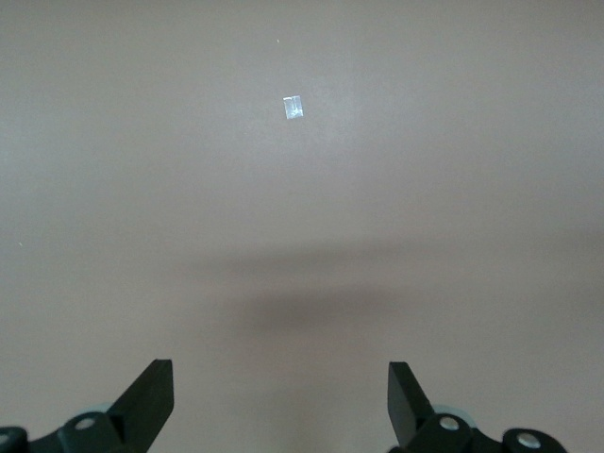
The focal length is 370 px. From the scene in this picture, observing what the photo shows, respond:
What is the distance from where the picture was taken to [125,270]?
1.894 ft

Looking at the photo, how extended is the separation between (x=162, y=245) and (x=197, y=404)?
0.28 m

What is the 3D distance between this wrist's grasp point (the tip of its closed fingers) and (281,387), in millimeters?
484

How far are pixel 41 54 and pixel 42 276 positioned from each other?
33.5 cm

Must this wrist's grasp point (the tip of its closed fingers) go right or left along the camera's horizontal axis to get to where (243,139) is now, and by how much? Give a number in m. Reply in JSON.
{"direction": "left", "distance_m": 0.079}

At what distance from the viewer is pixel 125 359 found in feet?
1.98

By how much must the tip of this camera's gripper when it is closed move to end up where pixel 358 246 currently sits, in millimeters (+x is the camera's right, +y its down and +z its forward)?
(92, -37, 397)

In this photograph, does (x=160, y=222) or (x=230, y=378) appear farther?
(x=230, y=378)

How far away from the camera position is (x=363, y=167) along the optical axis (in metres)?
0.54

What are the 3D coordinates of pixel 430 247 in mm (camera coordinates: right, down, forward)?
(192, 26, 558)

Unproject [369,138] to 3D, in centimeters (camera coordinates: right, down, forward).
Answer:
(9.4, -13.5, 53.3)

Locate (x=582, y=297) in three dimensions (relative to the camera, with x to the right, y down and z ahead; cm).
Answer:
(43.4, 10.5, 56.6)

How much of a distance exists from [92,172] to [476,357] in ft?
2.19

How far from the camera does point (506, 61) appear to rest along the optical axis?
511 mm

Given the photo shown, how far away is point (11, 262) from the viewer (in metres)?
0.58

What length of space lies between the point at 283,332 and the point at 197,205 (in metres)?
0.24

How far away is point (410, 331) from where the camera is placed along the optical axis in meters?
0.58

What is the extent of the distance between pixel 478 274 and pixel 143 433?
0.55m

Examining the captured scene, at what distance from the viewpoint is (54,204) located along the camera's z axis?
1.844ft

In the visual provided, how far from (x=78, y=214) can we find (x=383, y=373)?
54.5 centimetres

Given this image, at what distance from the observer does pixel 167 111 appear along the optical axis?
1.753ft

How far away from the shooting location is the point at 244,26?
20.14 inches

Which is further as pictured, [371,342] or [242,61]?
[371,342]

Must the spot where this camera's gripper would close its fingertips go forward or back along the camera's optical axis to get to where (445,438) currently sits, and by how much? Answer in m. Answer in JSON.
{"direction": "back", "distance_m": 0.067}

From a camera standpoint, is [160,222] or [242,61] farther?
[160,222]
